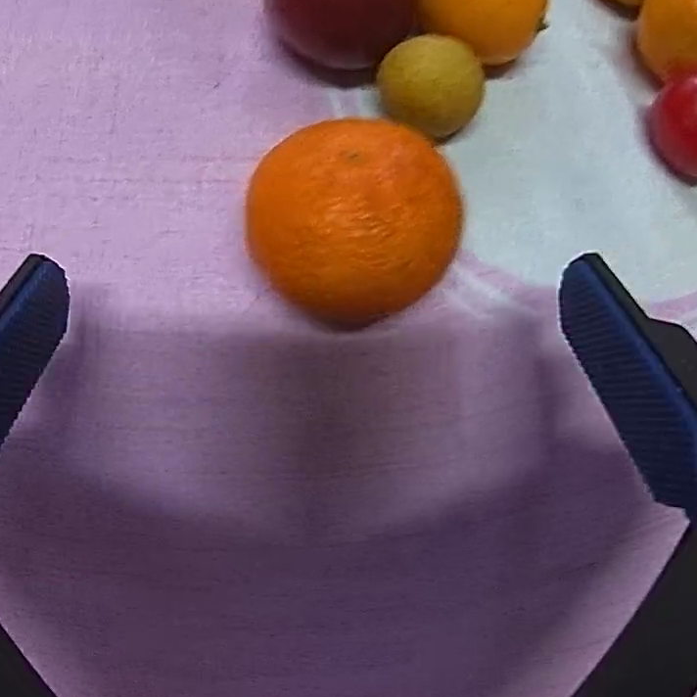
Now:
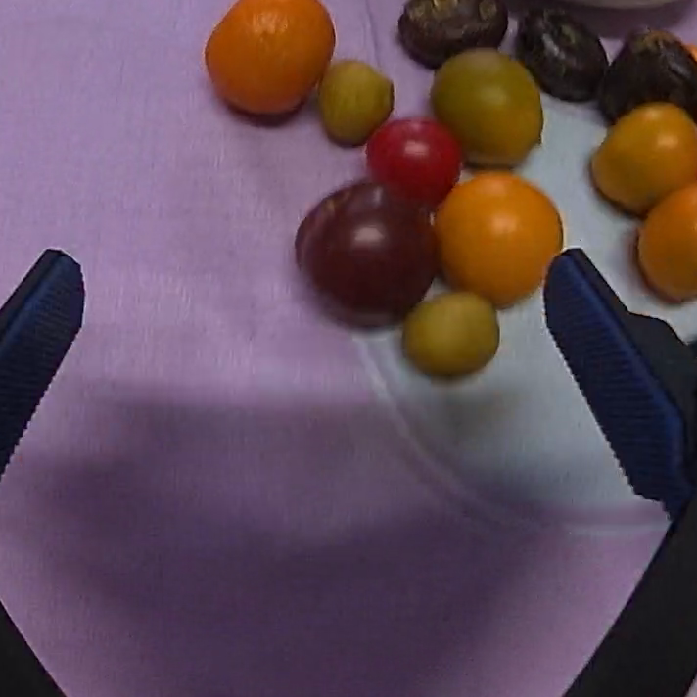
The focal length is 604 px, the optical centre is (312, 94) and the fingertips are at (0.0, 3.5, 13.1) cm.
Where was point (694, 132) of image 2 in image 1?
out of view
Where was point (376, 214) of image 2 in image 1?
out of view
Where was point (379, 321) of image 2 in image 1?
[352, 68]
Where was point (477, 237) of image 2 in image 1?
out of view
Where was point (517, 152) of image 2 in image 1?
out of view
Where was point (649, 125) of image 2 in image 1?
out of view
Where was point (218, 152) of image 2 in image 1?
out of view
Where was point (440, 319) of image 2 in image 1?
[416, 52]
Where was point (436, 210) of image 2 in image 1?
out of view
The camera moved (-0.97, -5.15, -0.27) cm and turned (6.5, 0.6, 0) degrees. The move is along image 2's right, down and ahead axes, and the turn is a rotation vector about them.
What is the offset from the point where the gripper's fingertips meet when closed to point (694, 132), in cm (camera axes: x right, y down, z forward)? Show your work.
Match in image 1: out of view, so can't triangulate
Estimated depth ≈ 18.1 cm
Right of the camera ≈ 13.4 cm
Down from the camera ≈ 1.3 cm
Offset = (right, down, depth) − fingertips = (13.4, 1.3, 18.1) − (0.0, 3.5, 13.1) = (13.4, -2.2, 5.0) cm
Would the fingertips close on that exact spot? no
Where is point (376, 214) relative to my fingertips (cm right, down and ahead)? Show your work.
Match in image 1: out of view, so can't triangulate
Estimated depth ≈ 15.1 cm
Right of the camera = (x − centre x) × depth / focal length = (376 − 312) × 15.1 / 604 = 1.6 cm
Down from the camera = (y − centre y) × depth / focal length = (214 − 94) × 15.1 / 604 = 3.0 cm
Offset = (right, down, depth) − fingertips = (1.6, 3.0, 15.1) − (0.0, 3.5, 13.1) = (1.6, -0.5, 2.0) cm
Would the fingertips close on that exact spot? no
